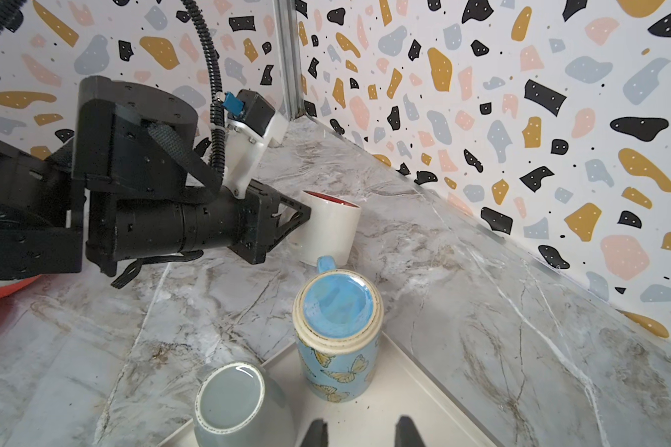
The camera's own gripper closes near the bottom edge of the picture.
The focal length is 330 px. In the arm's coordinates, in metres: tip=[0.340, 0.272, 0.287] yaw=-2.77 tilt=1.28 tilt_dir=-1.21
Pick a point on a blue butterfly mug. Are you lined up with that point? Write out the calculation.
Blue butterfly mug: pixel (337, 342)
Where the gripper would land if lowered vertically: below the image
Gap right in the image ~ -0.015 m
Gap up in the image ~ 0.118 m
Image right, in the arm's axes = (cos(yaw), sin(yaw)) = (cos(-2.77), sin(-2.77)) = (-0.932, -0.363)
Image up, in the arm's axes = (-sin(yaw), cos(yaw)) = (0.363, -0.932)
Move = gap right * image right + gap up * image up = -0.015 * (-0.932, -0.363) + 0.118 * (0.363, -0.932) = (0.057, -0.105) m
Goal = tip + move = (0.340, 0.272) + (0.057, -0.105) = (0.397, 0.167) m
Distance to move = sqrt(0.057**2 + (-0.105)**2) = 0.119 m
Lined up (within 0.02 m)? 0.119 >= 0.02, so no
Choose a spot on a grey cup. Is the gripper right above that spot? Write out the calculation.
Grey cup: pixel (243, 424)
Where the gripper would land if lowered vertically: below the image
Gap right in the image ~ -0.082 m
Gap up in the image ~ 0.060 m
Image right, in the arm's axes = (cos(yaw), sin(yaw)) = (cos(-2.77), sin(-2.77)) = (-0.932, -0.363)
Image up, in the arm's axes = (-sin(yaw), cos(yaw)) = (0.363, -0.932)
Move = gap right * image right + gap up * image up = -0.082 * (-0.932, -0.363) + 0.060 * (0.363, -0.932) = (0.098, -0.026) m
Goal = tip + move = (0.340, 0.272) + (0.098, -0.026) = (0.438, 0.246) m
Distance to move = sqrt(0.098**2 + (-0.026)**2) = 0.101 m
Lined up (within 0.02 m)? 0.101 >= 0.02, so no
